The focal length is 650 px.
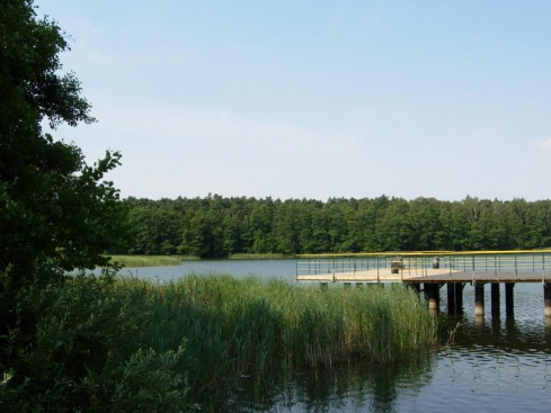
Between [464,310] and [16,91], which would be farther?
[464,310]

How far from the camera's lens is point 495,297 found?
30943mm

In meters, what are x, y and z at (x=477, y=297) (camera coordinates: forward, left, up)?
(29.82, -9.29, -4.20)

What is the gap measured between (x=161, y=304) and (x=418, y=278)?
60.9 feet

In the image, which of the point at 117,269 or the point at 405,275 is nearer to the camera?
the point at 117,269

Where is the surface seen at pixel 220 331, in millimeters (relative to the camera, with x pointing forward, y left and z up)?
(14317, 1199, -2722)

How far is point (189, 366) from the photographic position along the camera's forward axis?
40.7 ft

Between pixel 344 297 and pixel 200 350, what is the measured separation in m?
7.00

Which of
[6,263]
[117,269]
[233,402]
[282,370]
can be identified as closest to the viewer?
[6,263]

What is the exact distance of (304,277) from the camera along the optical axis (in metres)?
36.2

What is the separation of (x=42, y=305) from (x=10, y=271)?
0.54 metres

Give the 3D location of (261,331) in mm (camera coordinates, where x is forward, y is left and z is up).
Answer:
(15916, 324, -3033)

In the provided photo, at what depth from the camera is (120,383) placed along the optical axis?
21.5 feet

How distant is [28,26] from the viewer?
34.4 feet

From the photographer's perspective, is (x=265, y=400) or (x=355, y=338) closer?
(x=265, y=400)

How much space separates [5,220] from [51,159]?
334cm

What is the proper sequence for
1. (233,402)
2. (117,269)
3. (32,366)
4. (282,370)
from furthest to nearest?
(282,370)
(233,402)
(117,269)
(32,366)

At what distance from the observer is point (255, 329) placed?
15.8 meters

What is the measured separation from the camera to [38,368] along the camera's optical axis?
237 inches

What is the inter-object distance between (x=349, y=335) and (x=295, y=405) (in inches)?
177

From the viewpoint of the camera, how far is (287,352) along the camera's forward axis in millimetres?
16286

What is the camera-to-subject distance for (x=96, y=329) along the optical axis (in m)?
6.89

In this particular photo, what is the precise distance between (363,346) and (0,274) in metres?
13.3
